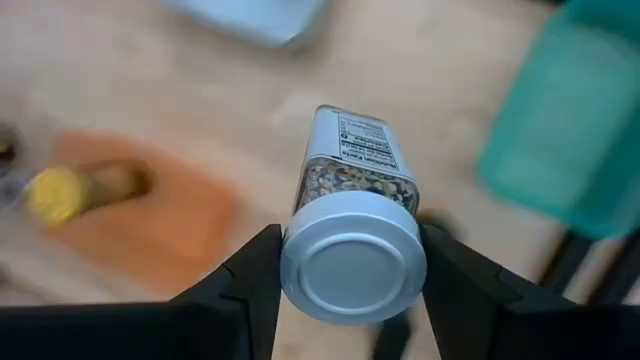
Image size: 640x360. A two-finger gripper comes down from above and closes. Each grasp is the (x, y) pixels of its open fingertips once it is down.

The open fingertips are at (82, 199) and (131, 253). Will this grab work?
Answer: No

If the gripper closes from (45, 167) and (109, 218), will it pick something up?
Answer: Yes

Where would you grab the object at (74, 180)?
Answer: [[64, 156], [88, 226]]

